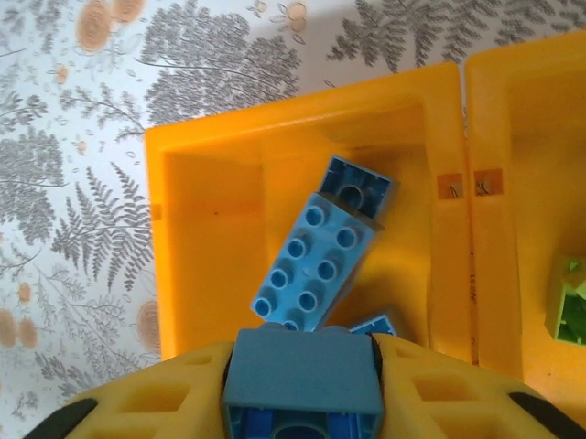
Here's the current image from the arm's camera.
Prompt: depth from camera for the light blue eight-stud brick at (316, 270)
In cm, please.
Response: around 14.9 cm

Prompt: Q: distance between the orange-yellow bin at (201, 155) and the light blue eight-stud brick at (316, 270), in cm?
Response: around 7.0 cm

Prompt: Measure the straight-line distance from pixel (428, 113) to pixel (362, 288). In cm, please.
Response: around 11.0 cm

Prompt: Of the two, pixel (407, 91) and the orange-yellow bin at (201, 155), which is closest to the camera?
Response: pixel (407, 91)

